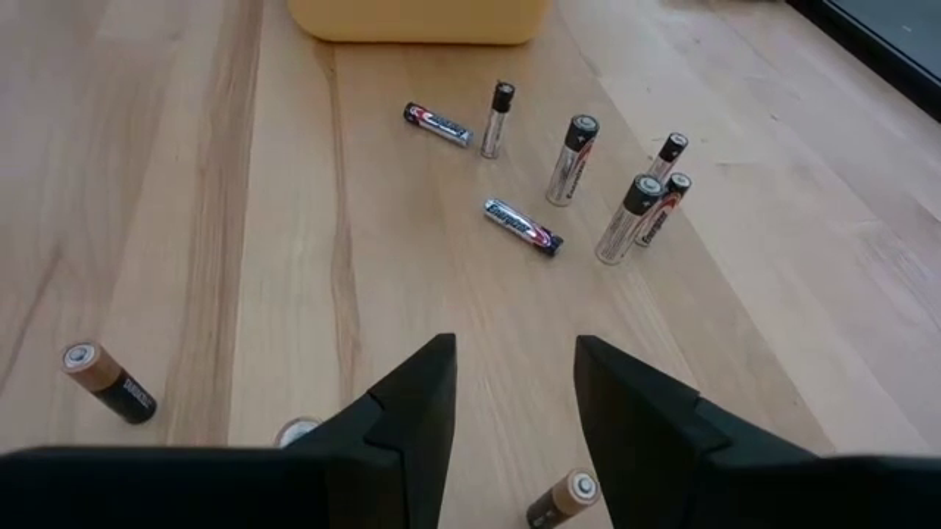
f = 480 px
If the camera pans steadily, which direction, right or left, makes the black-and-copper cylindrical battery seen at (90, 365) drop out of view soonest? right
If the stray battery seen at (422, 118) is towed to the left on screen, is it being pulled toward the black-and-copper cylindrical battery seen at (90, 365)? yes
